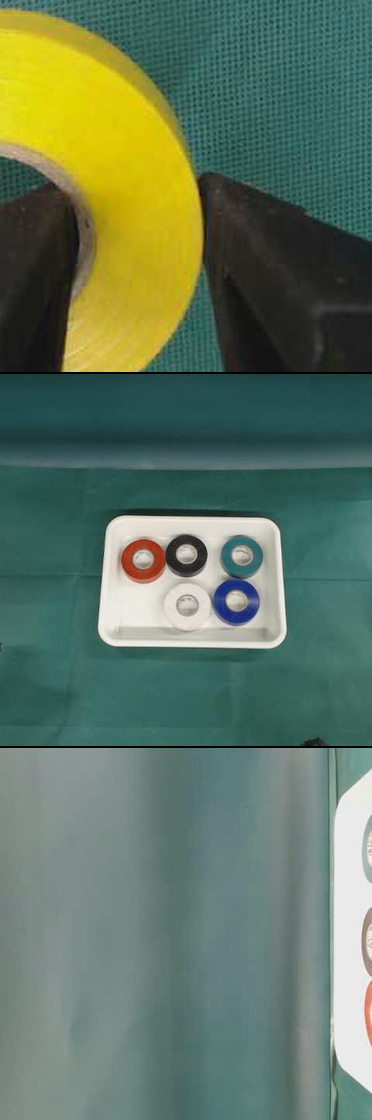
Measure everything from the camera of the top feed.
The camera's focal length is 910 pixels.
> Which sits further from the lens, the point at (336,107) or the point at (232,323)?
The point at (336,107).
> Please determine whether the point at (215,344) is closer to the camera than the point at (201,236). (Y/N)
N.
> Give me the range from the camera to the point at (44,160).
About 13.3 centimetres.
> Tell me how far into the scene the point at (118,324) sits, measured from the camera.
About 14.1 centimetres.
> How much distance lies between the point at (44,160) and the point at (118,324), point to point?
About 2.9 centimetres.
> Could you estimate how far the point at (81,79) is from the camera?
About 12.9 centimetres.
